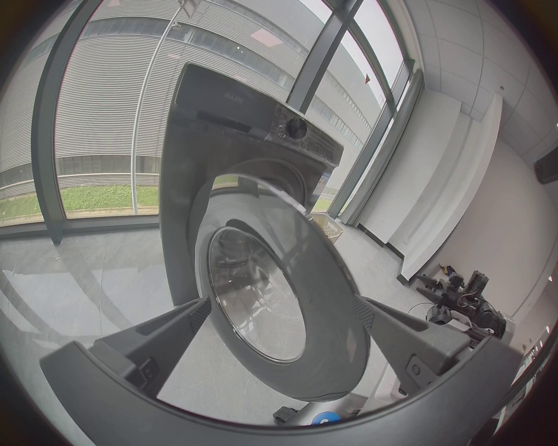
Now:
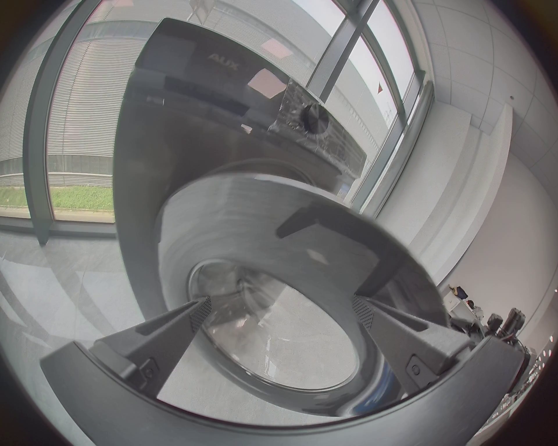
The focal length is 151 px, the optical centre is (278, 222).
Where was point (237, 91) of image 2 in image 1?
[243, 117]
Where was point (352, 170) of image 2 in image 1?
[330, 160]
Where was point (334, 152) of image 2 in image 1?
[313, 149]
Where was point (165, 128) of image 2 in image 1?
[198, 144]
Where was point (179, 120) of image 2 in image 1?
[207, 139]
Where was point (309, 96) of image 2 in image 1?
[291, 112]
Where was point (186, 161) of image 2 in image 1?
[212, 165]
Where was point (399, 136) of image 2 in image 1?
[388, 122]
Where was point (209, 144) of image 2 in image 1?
[226, 153]
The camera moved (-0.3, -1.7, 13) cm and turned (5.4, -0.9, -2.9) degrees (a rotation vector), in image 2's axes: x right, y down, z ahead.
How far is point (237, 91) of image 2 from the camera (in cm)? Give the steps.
Same point in image 1: (243, 117)
Lens distortion: too large to triangulate
Depth ~ 15.5 cm
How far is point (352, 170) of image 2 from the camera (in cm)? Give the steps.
Same point in image 1: (330, 160)
Lens distortion: too large to triangulate
Depth ~ 39.8 cm
